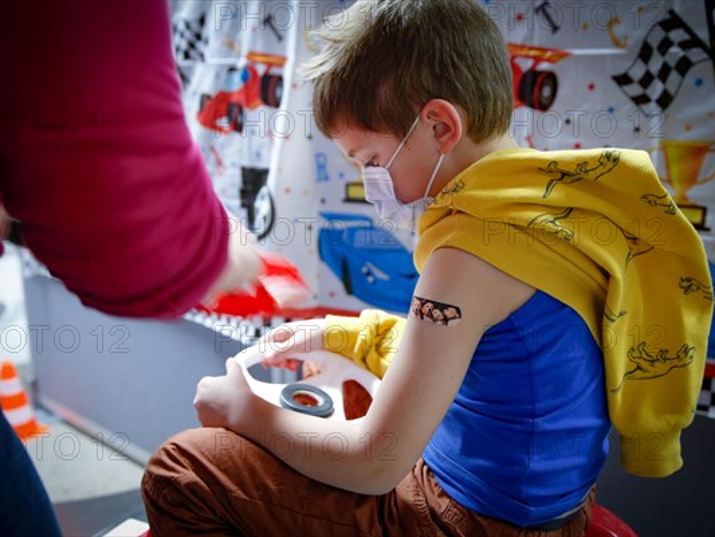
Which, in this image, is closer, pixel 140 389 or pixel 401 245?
pixel 401 245

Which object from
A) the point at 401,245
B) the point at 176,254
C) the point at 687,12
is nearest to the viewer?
the point at 176,254

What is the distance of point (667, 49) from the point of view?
0.98 metres

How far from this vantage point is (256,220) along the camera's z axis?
137cm

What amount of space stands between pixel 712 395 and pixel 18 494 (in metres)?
1.09

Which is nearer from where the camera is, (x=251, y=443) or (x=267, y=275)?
(x=267, y=275)

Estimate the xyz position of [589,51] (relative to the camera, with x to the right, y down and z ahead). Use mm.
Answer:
(410, -383, 1036)

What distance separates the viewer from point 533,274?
0.64 m

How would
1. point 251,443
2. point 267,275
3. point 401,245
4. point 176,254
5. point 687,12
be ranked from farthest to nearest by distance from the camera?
point 401,245 → point 687,12 → point 251,443 → point 267,275 → point 176,254

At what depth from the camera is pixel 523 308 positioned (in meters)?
0.65

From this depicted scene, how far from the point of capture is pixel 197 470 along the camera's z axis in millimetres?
750

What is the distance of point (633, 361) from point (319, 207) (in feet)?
2.56

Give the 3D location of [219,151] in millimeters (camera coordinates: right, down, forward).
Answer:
(-350, -297, 1460)

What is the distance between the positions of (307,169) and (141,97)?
88 cm

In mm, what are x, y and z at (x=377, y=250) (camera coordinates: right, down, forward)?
(44, -40, 1280)

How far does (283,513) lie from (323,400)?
21 cm

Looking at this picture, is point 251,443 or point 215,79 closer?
point 251,443

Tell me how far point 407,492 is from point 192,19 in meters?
1.24

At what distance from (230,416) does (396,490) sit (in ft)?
0.80

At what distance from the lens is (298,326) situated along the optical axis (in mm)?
963

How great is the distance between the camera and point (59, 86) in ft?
1.33

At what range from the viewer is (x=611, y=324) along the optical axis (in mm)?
675

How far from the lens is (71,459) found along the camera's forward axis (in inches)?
70.5
